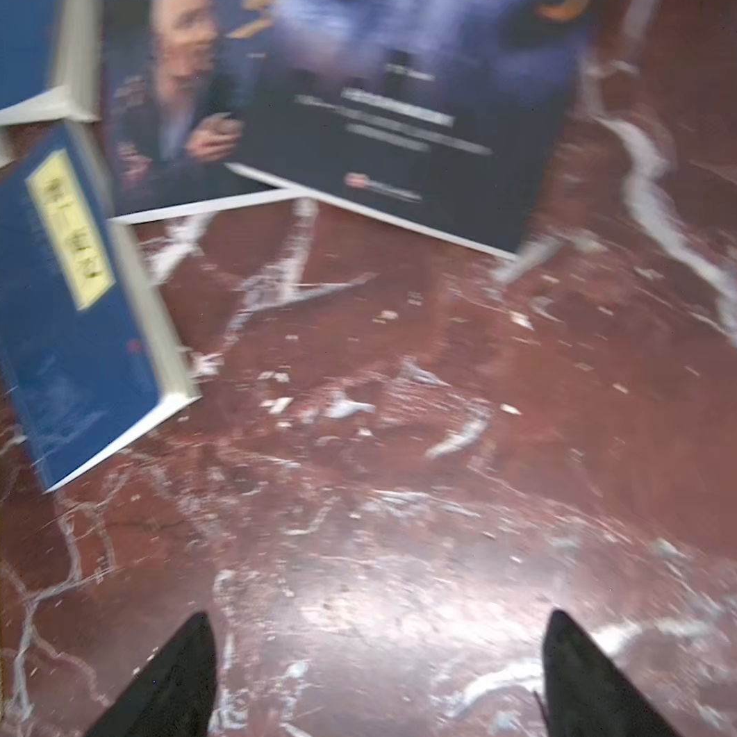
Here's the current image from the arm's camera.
**Does shifting the gripper leftward increase its distance from the dark portrait book near 420,63? Return JSON.**
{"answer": true}

**Should the gripper move right or left so that it ends up farther from the navy book near 78,329? Return JSON.**
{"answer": "right"}

**To increase the distance from the dark portrait book near 420,63, which vertical direction in the image should the gripper take? Return JSON.**
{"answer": "down"}

**vertically in the picture, does the navy book near 78,329 go down or up to reach the dark portrait book near 420,63? Return JSON.**
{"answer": "up"}

